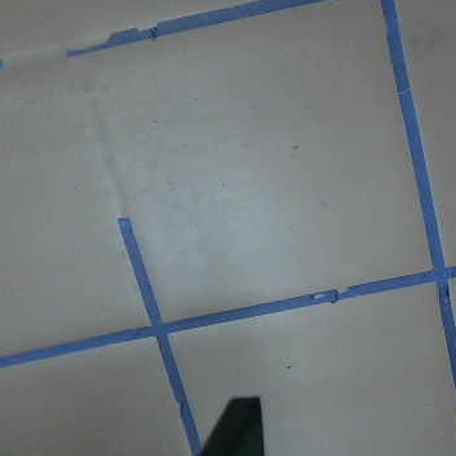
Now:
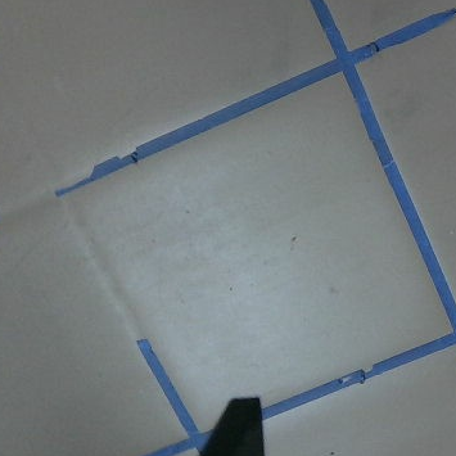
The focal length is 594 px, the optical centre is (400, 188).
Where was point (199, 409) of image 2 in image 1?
[168, 299]
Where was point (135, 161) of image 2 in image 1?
[153, 37]
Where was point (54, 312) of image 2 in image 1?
[40, 174]
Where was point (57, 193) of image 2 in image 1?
[67, 53]
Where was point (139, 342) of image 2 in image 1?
[120, 220]
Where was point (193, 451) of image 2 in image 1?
[152, 340]
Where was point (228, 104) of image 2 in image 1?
out of view
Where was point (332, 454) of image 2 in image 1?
[289, 368]
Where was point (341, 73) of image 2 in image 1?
out of view
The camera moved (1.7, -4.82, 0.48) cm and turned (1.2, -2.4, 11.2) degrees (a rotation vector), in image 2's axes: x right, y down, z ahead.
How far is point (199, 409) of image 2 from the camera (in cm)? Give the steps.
Match in image 1: (168, 299)
Lens distortion: small
Without the rotation = (168, 299) rotated by (-1.2, 2.4, -11.2) degrees = (222, 350)
Shift in y = 350 - 409 = -59 px
Pixels from centre = 350 - 188 = 162 px
Depth = (focal length × move down - pixels from centre × move ahead) / shift = (594 × (-4.82) - 162 × 0.48) / (-59) = (-2863.08 - 77.76) / (-59) = -2940.84 / (-59) = 49.8 cm
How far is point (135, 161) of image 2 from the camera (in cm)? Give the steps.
Match in image 1: (153, 37)
Lens distortion: small
Without the rotation = (153, 37) rotated by (-1.2, 2.4, -11.2) degrees = (160, 100)
Shift in y = 100 - 161 = -61 px
Pixels from centre = 100 - 188 = -88 px
Depth = (focal length × move down - pixels from centre × move ahead) / shift = (594 × (-4.82) - (-88) × 0.48) / (-61) = (-2863.08 - (-42.24)) / (-61) = -2820.84 / (-61) = 46.2 cm
